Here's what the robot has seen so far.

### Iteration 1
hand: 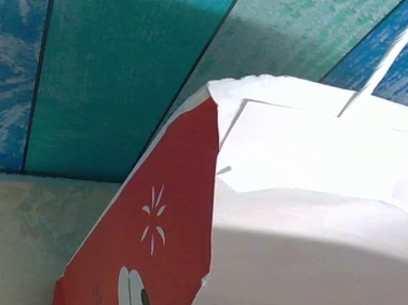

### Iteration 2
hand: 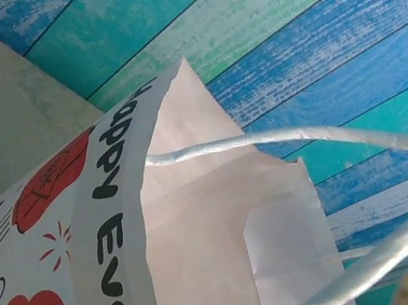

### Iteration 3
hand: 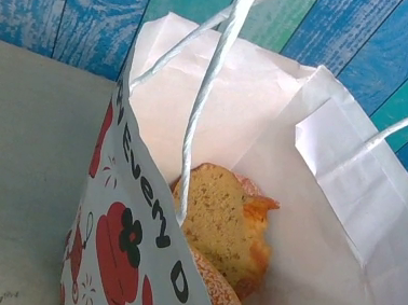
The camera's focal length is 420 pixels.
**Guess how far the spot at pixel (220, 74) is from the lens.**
Approx. 10.8 inches

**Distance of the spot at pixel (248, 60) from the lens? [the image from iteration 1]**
Approx. 11.2 inches

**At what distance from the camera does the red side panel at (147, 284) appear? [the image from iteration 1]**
Approx. 5.0 inches

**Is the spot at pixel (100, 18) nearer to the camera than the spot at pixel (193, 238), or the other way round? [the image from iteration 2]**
The spot at pixel (193, 238)

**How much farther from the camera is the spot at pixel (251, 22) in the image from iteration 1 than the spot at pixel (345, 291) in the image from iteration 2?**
6.9 inches

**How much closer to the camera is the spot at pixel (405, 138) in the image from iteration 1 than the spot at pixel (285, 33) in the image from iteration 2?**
13.6 inches

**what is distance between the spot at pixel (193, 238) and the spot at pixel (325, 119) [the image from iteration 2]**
Approx. 15.9 inches

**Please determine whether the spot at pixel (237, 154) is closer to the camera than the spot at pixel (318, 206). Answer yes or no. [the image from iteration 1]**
Yes

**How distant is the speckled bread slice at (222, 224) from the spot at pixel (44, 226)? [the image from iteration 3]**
Approx. 7.6 inches

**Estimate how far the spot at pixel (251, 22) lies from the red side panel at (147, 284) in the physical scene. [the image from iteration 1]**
Approx. 7.1 inches

